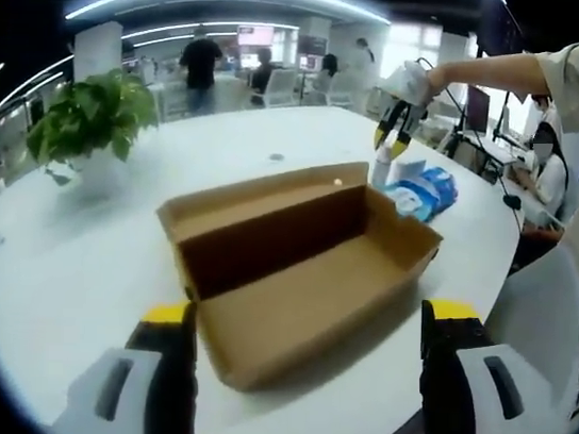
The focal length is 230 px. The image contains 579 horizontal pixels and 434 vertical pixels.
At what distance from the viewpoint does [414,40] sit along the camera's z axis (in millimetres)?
3367

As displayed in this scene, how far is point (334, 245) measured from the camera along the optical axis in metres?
0.35

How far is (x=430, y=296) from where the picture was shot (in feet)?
0.90

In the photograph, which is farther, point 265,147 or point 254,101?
point 254,101

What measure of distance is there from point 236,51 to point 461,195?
3607 mm

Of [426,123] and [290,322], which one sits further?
[426,123]

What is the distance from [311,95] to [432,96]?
3.40 metres

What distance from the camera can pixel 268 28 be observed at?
8.225ft

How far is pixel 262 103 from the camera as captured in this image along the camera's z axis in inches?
96.12

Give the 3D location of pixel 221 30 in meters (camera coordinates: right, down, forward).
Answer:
(-1.629, -4.070, 3.542)

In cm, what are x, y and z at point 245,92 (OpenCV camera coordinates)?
(-60.8, -161.2, 257.6)

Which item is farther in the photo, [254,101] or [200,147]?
[254,101]

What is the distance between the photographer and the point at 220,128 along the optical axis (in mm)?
790

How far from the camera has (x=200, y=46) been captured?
188.3cm

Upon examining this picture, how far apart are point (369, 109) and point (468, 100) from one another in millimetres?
4156

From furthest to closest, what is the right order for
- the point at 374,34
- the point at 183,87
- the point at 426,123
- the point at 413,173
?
the point at 374,34
the point at 183,87
the point at 426,123
the point at 413,173

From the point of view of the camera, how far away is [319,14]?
384.5cm

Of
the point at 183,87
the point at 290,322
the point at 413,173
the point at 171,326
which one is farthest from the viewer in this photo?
the point at 183,87

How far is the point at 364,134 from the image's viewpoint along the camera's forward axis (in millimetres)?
834

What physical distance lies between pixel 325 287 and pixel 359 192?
0.511ft

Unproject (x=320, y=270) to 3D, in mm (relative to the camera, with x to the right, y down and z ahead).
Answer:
(44, 77, 313)

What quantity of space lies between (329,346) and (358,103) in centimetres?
403.3

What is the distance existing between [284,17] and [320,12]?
0.93m
